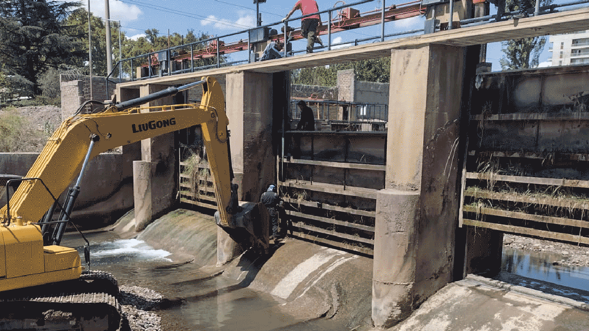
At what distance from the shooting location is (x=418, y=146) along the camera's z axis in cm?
785

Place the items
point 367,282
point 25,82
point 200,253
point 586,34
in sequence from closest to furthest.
point 367,282, point 200,253, point 25,82, point 586,34

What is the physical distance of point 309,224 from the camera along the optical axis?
12.0m

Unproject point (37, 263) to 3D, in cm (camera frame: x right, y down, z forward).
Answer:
(-414, 157, 731)

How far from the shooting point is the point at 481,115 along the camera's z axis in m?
8.28

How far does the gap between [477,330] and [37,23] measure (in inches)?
1407

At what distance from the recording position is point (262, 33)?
1253cm

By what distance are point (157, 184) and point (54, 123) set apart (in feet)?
36.8

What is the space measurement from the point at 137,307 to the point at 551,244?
13.4m

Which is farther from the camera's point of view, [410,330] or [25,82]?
[25,82]

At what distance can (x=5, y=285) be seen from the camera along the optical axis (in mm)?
7031

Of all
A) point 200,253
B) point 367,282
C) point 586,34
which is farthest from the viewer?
point 586,34

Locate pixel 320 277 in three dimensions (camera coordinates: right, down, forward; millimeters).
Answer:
(558, 2432, 9964)

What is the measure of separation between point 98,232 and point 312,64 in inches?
455

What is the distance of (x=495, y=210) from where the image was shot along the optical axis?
7.98 m

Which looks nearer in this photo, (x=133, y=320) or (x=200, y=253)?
(x=133, y=320)

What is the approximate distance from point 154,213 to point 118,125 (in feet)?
27.9

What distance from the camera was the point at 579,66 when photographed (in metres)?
7.42

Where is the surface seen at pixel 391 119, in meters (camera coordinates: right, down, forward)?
(1.73, -0.82, 8.27)

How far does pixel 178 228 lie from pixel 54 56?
25.3m

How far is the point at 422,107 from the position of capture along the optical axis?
779 centimetres

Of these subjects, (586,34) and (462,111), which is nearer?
(462,111)

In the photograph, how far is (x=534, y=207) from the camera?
779 centimetres
